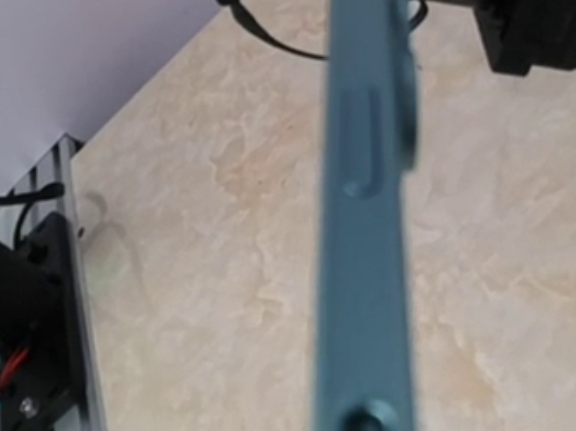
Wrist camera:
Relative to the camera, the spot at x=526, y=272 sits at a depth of 33.6 cm.
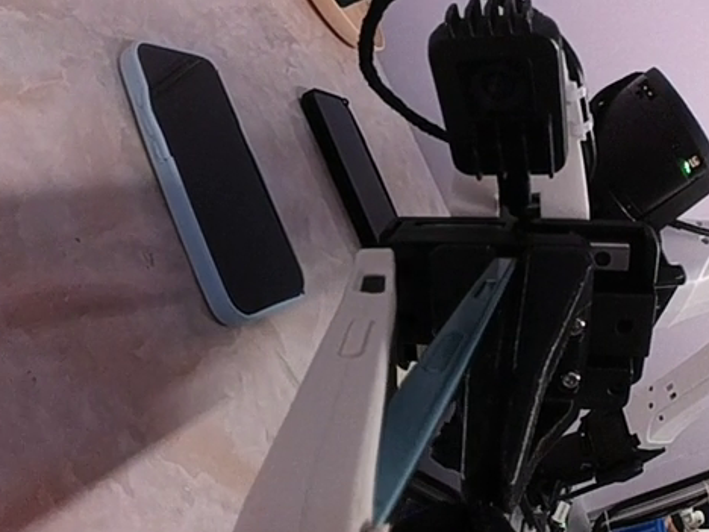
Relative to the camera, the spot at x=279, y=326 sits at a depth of 27.7 cm.
